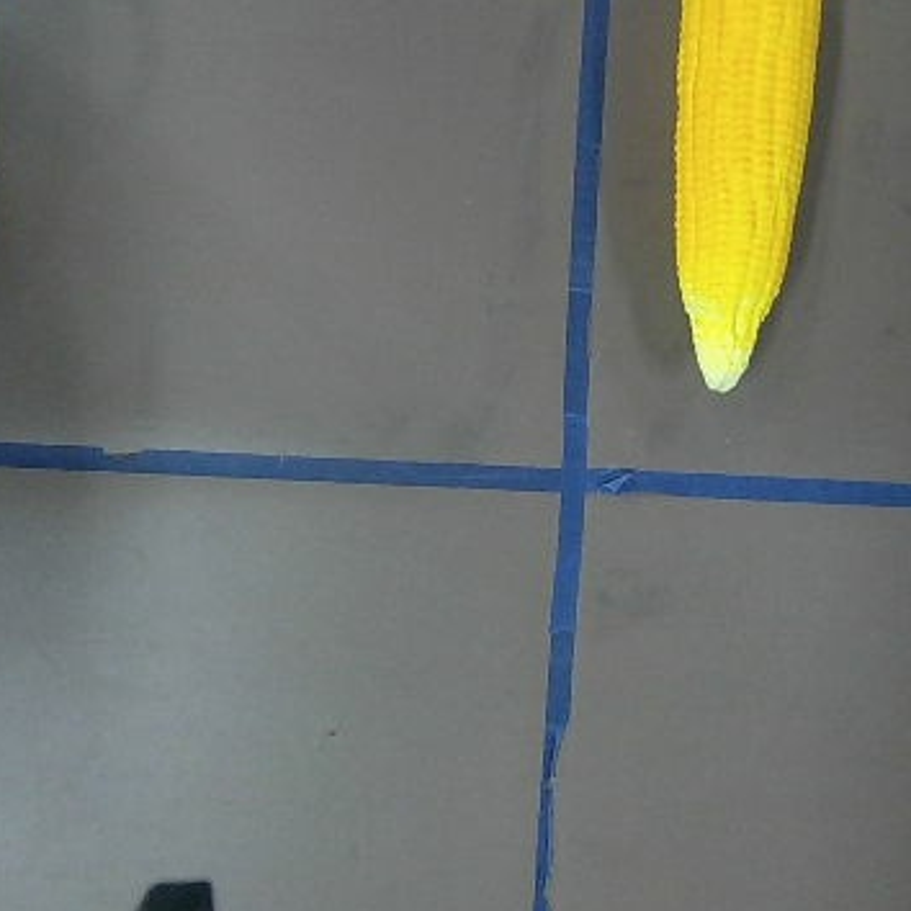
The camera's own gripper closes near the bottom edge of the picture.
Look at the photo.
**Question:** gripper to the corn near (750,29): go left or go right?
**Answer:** Right

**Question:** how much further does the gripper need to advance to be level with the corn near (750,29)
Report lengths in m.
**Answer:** 0.285 m

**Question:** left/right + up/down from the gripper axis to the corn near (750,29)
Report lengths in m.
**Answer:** 0.080 m to the right, 0.187 m up

